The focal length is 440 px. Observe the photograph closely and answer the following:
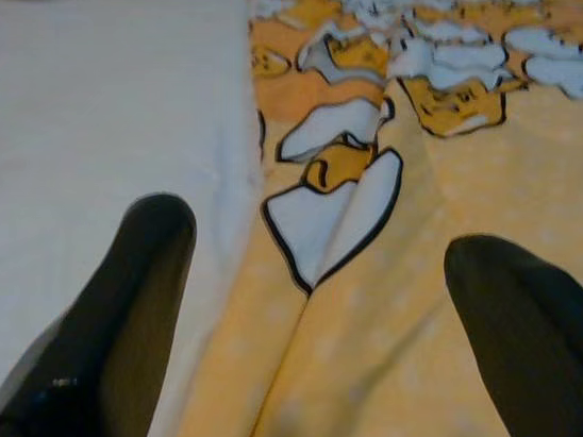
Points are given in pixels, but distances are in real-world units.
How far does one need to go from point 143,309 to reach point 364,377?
0.493ft

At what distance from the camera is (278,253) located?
26.7cm

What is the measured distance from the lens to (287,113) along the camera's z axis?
0.440m

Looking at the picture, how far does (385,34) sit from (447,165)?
0.384m

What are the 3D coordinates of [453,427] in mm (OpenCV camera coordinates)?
(69, 89, 185)

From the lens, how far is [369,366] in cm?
20.1

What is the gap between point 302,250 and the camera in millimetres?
264

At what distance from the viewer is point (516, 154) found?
353 millimetres

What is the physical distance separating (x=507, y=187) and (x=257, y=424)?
24.0cm

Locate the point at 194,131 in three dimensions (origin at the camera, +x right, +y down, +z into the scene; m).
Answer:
(-0.100, -0.089, 0.439)

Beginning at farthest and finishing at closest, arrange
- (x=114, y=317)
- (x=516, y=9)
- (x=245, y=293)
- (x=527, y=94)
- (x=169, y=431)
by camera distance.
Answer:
(x=516, y=9)
(x=527, y=94)
(x=245, y=293)
(x=169, y=431)
(x=114, y=317)

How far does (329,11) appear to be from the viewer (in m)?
0.742

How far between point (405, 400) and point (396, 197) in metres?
0.135

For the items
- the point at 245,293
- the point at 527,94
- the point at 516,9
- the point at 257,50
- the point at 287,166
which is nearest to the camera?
the point at 245,293

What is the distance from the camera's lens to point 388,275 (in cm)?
23.8

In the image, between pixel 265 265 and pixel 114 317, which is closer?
pixel 114 317

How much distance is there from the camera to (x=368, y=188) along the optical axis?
0.293 m

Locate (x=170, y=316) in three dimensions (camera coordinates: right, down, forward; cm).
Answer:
(-2.5, 2.0, 8.9)

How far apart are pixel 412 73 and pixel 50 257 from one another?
417 mm

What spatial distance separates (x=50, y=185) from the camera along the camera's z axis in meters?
0.372

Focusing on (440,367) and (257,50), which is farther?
(257,50)

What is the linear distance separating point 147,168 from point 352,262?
0.753 ft
